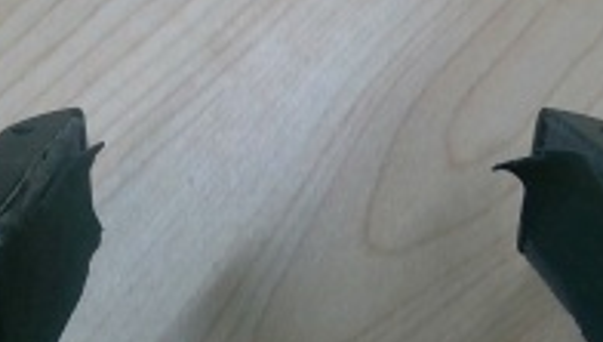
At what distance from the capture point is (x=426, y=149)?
12.5cm

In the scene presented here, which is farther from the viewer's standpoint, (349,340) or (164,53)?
(164,53)

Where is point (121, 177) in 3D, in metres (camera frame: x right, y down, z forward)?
(-0.036, 0.001, 0.133)

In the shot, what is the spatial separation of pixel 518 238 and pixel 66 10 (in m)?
0.108

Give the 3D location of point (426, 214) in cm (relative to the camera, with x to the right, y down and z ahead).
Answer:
(2.2, 0.8, 12.1)

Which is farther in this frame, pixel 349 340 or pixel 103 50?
pixel 103 50

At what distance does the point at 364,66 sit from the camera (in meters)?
0.133

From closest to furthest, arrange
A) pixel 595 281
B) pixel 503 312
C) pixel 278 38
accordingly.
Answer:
pixel 595 281
pixel 503 312
pixel 278 38

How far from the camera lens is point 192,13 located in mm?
144

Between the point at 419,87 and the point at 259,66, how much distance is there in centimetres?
3.2

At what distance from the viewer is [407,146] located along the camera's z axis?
126mm

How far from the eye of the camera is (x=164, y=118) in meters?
0.136

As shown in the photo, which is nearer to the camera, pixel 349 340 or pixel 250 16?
pixel 349 340

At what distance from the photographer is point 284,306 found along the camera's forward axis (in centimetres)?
12.0

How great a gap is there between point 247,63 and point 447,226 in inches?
2.04

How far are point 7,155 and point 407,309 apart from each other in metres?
0.070

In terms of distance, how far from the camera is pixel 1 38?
0.491 feet

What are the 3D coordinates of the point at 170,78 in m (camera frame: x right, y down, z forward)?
(-0.028, -0.019, 0.139)

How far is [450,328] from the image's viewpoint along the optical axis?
114 millimetres

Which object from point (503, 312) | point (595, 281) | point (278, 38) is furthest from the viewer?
point (278, 38)

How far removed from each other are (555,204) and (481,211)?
0.025 m

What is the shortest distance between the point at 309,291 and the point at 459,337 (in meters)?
0.027

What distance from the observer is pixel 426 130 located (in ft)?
0.415
